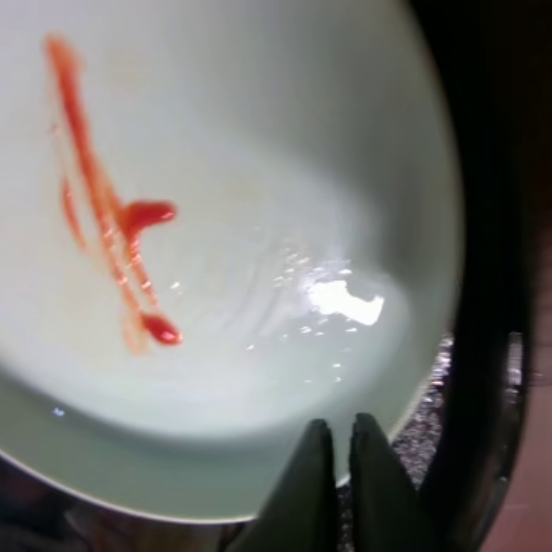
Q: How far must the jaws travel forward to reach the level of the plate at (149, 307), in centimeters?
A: The plate at (149, 307): 5.7cm.
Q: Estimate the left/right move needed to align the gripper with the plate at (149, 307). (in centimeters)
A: Close to 5.3cm to the left.
